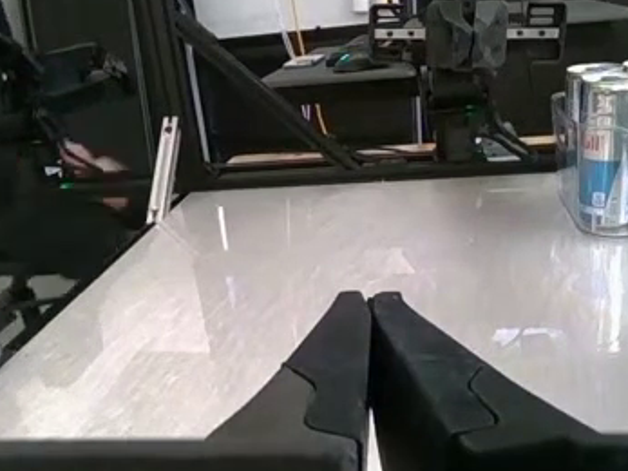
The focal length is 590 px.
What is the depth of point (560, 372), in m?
0.371
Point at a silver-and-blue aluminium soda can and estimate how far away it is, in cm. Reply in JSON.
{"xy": [614, 89], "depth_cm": 52.9}
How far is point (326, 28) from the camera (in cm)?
346.2
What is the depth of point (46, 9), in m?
2.857
